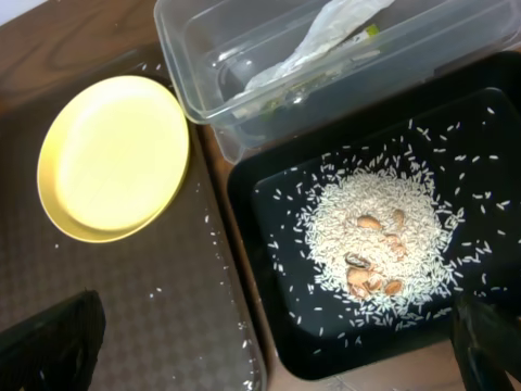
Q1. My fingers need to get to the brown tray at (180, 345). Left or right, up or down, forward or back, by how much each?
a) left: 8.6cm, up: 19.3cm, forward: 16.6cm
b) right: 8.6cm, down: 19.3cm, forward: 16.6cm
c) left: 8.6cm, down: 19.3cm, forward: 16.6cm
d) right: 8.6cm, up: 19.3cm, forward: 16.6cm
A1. c) left: 8.6cm, down: 19.3cm, forward: 16.6cm

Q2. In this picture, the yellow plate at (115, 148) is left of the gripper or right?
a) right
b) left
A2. b) left

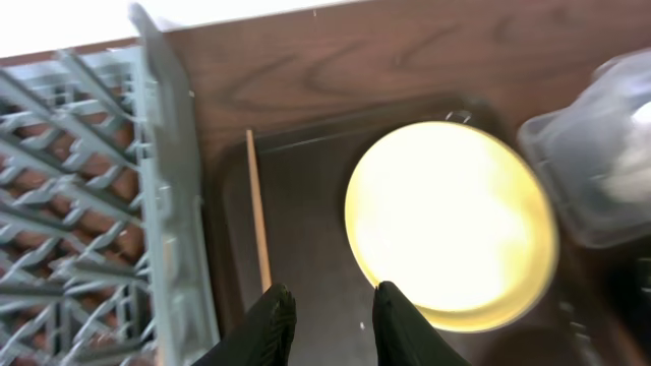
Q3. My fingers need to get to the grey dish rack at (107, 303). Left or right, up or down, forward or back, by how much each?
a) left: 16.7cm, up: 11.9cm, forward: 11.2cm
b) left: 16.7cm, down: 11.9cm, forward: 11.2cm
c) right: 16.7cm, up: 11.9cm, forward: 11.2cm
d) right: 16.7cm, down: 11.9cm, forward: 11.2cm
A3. b) left: 16.7cm, down: 11.9cm, forward: 11.2cm

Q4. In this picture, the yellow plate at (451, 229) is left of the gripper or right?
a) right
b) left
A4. a) right

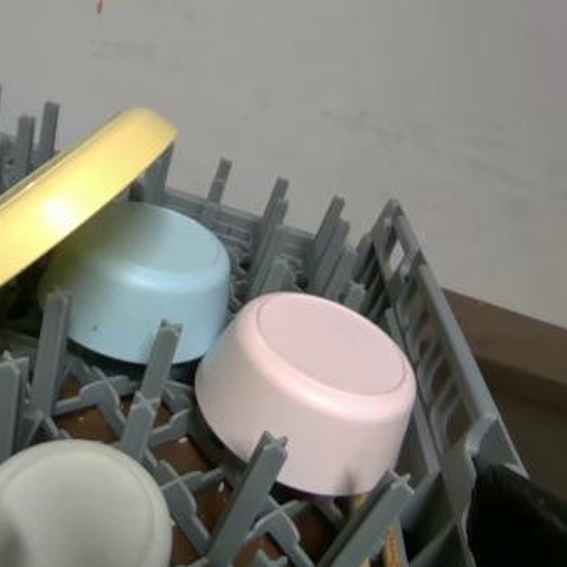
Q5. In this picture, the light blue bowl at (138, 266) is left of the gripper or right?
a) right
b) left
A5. b) left

